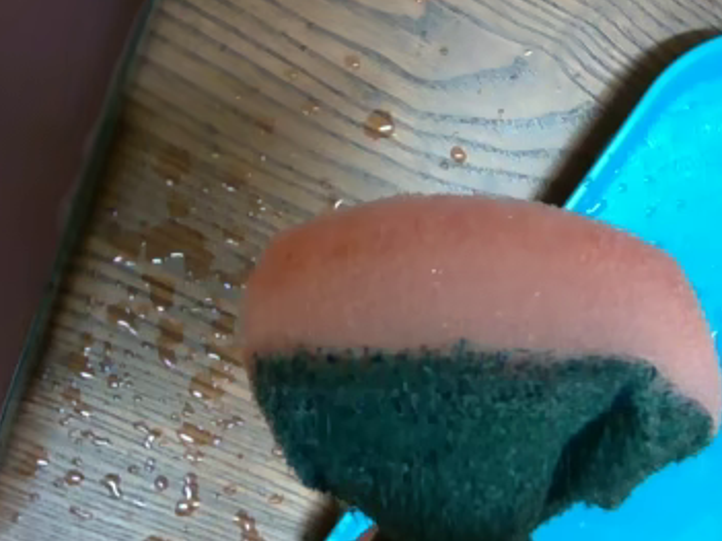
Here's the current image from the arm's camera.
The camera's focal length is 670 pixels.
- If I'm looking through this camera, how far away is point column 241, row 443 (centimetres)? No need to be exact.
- Around 25 cm
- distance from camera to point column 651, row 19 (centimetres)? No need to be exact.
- Around 22 cm
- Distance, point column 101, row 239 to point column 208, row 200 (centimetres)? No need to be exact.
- Around 4 cm
